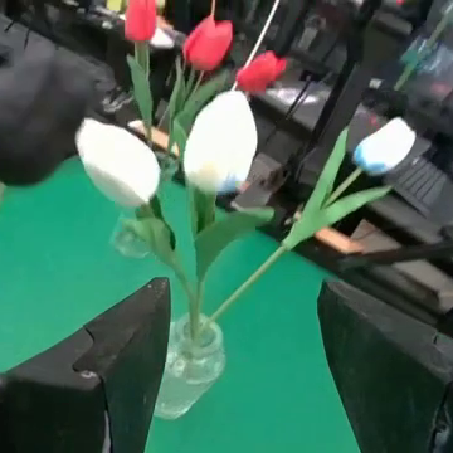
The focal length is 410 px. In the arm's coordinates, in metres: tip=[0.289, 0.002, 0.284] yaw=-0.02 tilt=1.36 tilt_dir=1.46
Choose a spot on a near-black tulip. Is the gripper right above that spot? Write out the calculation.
Near-black tulip: at (20, 117)
Where the gripper would land: below the image
Offset right in the image ≈ -0.072 m
Offset up in the image ≈ 0.035 m
Image right, in the arm's axes = (cos(yaw), sin(yaw)) = (cos(-0.02), sin(-0.02)) = (1.000, -0.020)
Image up, in the arm's axes = (-sin(yaw), cos(yaw)) = (0.020, 1.000)
Move = offset right × image right + offset up × image up = -0.072 × (1.000, -0.020) + 0.035 × (0.020, 1.000) = (-0.071, 0.036) m
New position = tip + move = (0.289, 0.002) + (-0.071, 0.036) = (0.218, 0.038) m
Distance to move = √((-0.071)² + 0.036²) = 0.080 m
Lined up (within 0.02 m)? 0.080 ≥ 0.02, so no
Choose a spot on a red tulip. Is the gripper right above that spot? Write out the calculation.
Red tulip: at (208, 43)
Where the gripper would land: below the image
Offset right in the image ≈ -0.007 m
Offset up in the image ≈ 0.333 m
Image right, in the arm's axes = (cos(yaw), sin(yaw)) = (cos(-0.02), sin(-0.02)) = (1.000, -0.020)
Image up, in the arm's axes = (-sin(yaw), cos(yaw)) = (0.020, 1.000)
Move = offset right × image right + offset up × image up = -0.007 × (1.000, -0.020) + 0.333 × (0.020, 1.000) = (0.000, 0.333) m
New position = tip + move = (0.289, 0.002) + (0.000, 0.333) = (0.289, 0.335) m
Distance to move = √(0.000² + 0.333²) = 0.333 m
Lined up (within 0.02 m)? 0.333 ≥ 0.02, so no
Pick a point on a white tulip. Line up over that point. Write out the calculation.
White tulip: at (117, 157)
Where the gripper would land: below the image
Offset right in the image ≈ -0.044 m
Offset up in the image ≈ 0.086 m
Image right, in the arm's axes = (cos(yaw), sin(yaw)) = (cos(-0.02), sin(-0.02)) = (1.000, -0.020)
Image up, in the arm's axes = (-sin(yaw), cos(yaw)) = (0.020, 1.000)
Move = offset right × image right + offset up × image up = -0.044 × (1.000, -0.020) + 0.086 × (0.020, 1.000) = (-0.042, 0.087) m
New position = tip + move = (0.289, 0.002) + (-0.042, 0.087) = (0.247, 0.089) m
Distance to move = √((-0.042)² + 0.087²) = 0.097 m
Already lined up (within 0.02 m)? 0.097 ≥ 0.02, so no
